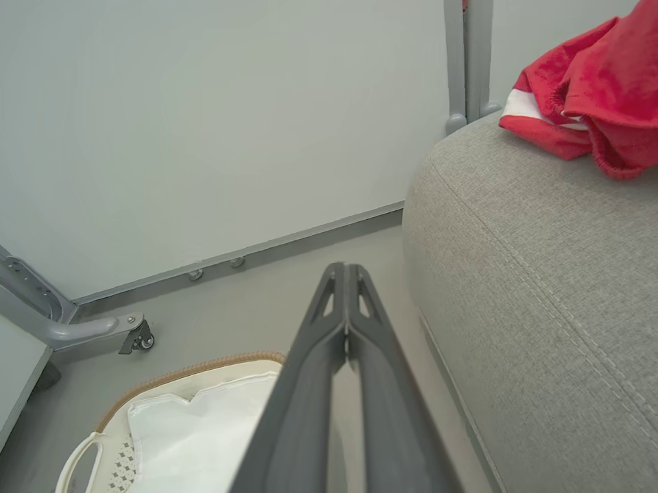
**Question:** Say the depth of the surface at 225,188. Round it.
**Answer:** 67 centimeters.

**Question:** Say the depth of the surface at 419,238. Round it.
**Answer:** 37 centimeters.

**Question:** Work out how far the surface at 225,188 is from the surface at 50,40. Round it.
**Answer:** 34 centimeters.

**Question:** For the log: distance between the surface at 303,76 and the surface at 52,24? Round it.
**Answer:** 37 centimeters.

